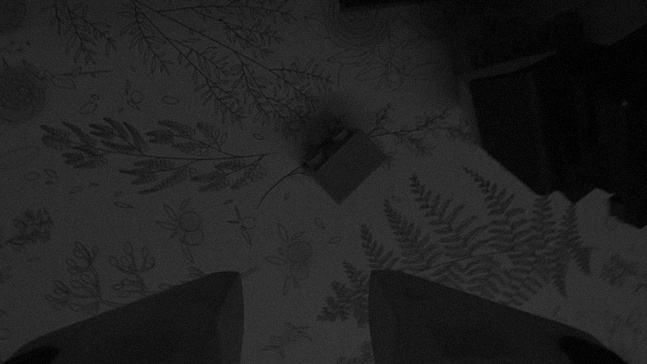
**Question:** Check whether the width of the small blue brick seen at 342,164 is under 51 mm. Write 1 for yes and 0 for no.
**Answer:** 1

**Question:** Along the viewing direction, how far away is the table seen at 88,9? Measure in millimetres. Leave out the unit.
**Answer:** 231

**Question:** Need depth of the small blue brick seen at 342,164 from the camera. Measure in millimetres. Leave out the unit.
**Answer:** 218

